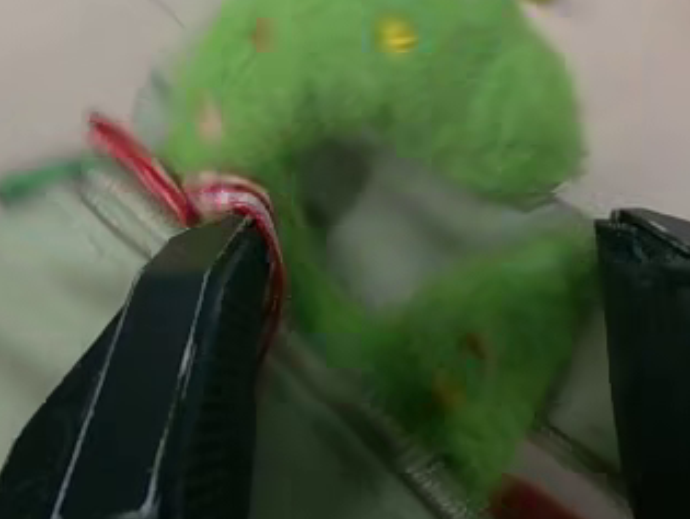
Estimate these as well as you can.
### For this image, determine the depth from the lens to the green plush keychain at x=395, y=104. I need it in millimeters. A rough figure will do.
109

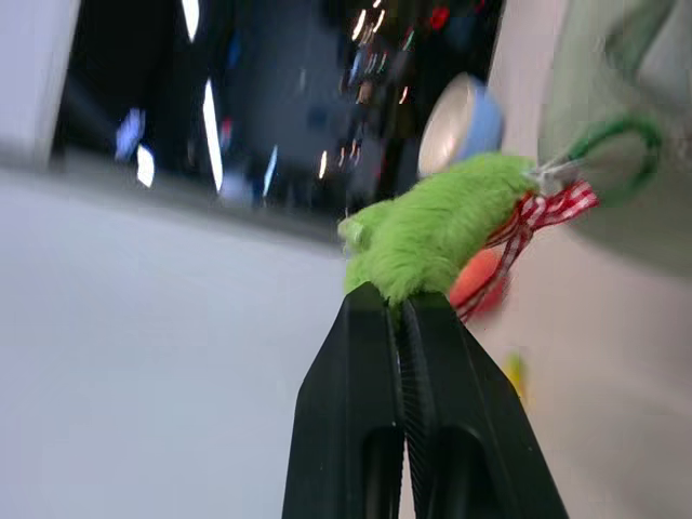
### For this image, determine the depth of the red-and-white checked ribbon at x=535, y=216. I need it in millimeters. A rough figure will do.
110

